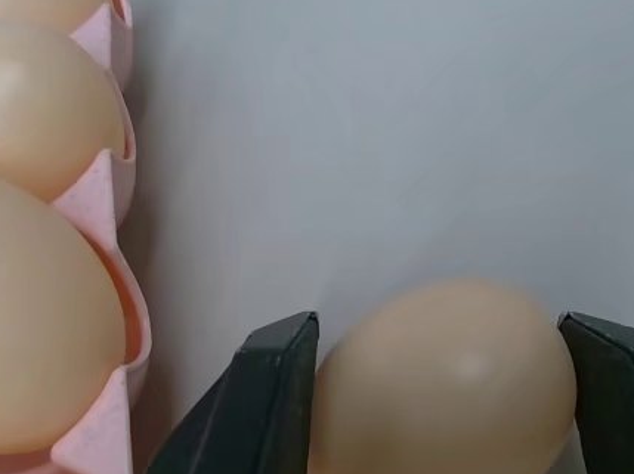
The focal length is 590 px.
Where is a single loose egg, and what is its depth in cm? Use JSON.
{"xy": [439, 405], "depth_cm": 8.2}
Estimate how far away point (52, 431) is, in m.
0.083
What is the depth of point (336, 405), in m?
0.088
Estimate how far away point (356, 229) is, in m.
0.129
